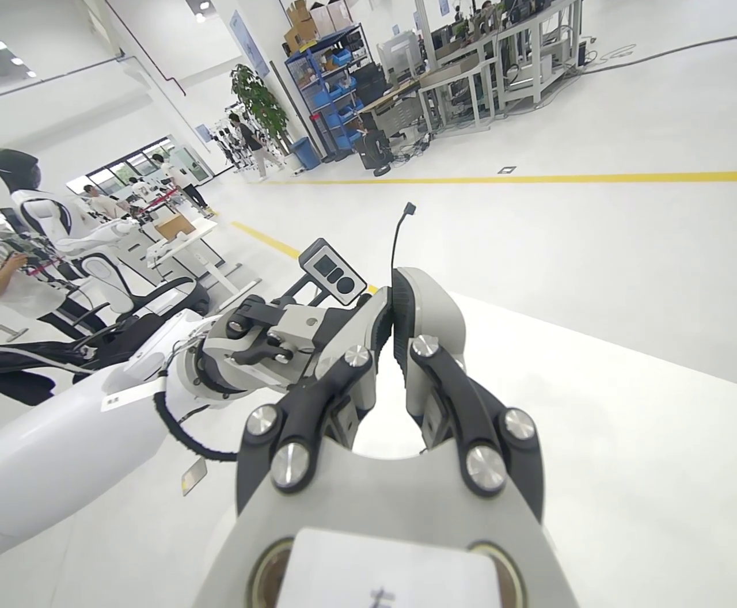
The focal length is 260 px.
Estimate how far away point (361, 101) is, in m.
4.161
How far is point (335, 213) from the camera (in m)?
3.221
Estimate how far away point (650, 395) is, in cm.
32.7
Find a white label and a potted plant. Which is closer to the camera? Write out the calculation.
White label: pixel (334, 569), depth ≈ 4.3 cm
Potted plant: pixel (246, 83), depth ≈ 440.3 cm
Compare the depths: 4.3 < 440.3
Closer to the camera: white label
